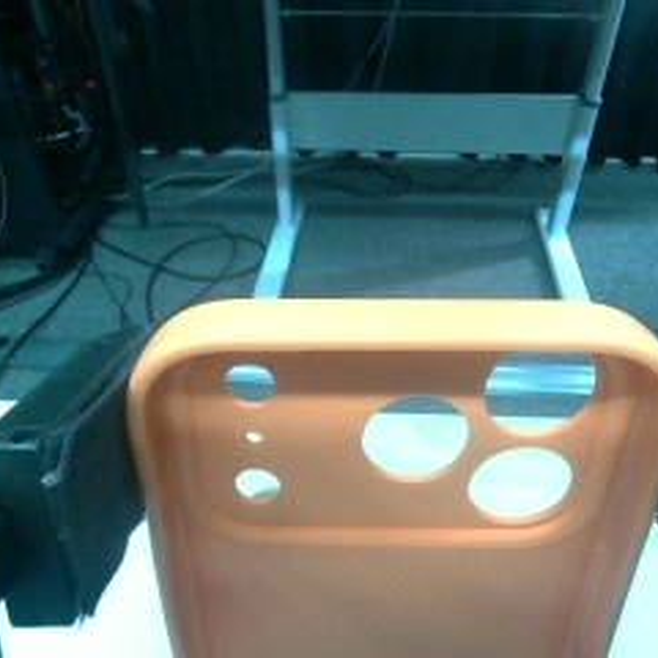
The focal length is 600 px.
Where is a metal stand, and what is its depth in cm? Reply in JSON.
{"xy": [459, 127], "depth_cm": 149.4}
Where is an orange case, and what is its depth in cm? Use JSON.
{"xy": [355, 568], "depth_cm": 9.4}
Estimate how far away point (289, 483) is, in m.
0.088
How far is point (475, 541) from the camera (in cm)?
9.1
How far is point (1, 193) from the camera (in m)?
1.369
